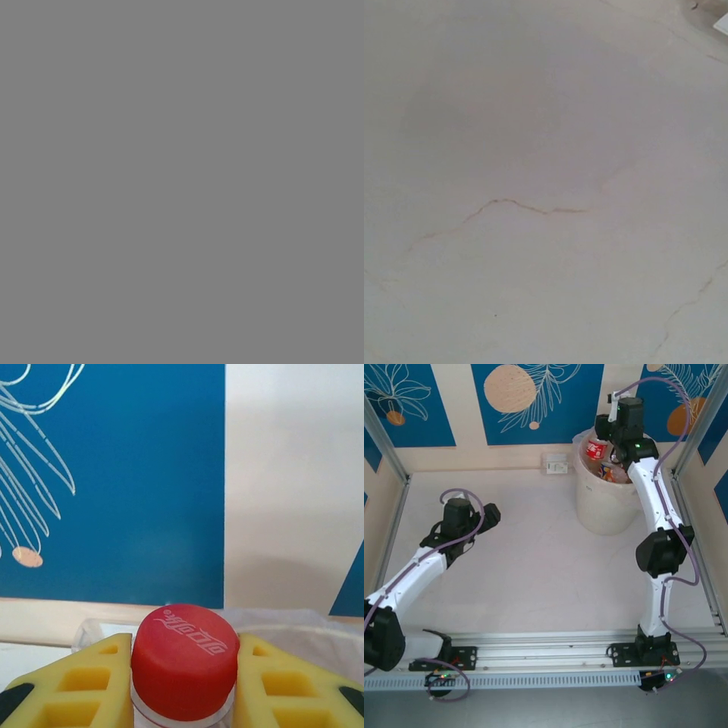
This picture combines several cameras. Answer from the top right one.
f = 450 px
**How much deeper does the surface at [600, 130] sit in the image than the surface at [497, 362]?**
9.0 cm

**How much deeper does the surface at [657, 90] sit in the image than the surface at [440, 144]?**
10.9 cm

**What's the distance to the surface at [390, 22] from the camera position?**
30.7 cm

**Find the depth of the surface at [572, 220].**
32.2 cm

